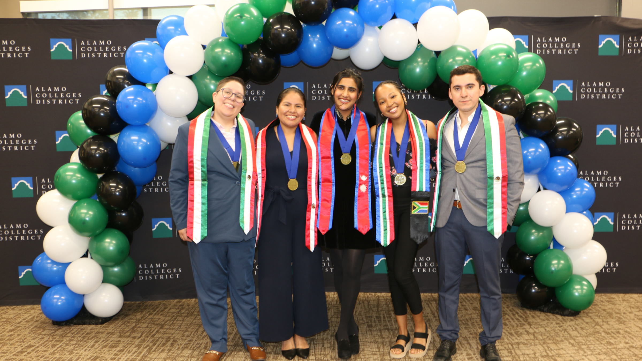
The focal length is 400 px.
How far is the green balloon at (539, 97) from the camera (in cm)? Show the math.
Endpoints: (524, 96), (557, 106)
Actual size ≈ 27.9 cm
Apparent size = √((557 − 524)² + (106 − 96)²) = 34 px
Distance = focal length × actual size / apparent size = 400 × 27.9 / 34 = 328.2 cm
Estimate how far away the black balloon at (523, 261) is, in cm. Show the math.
Endpoints: (506, 254), (533, 268)
Actual size ≈ 25.4 cm
Apparent size = √((533 − 506)² + (268 − 254)²) = 30 px
Distance = focal length × actual size / apparent size = 400 × 25.4 / 30 = 338.7 cm
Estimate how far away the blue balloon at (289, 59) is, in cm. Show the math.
Endpoints: (280, 64), (300, 59)
Actual size ≈ 16.0 cm
Apparent size = √((300 − 280)² + (64 − 59)²) = 21 px
Distance = focal length × actual size / apparent size = 400 × 16.0 / 21 = 304.8 cm
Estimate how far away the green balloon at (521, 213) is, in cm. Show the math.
Endpoints: (527, 200), (519, 225)
Actual size ≈ 21.9 cm
Apparent size = √((527 − 519)² + (225 − 200)²) = 26 px
Distance = focal length × actual size / apparent size = 400 × 21.9 / 26 = 336.9 cm
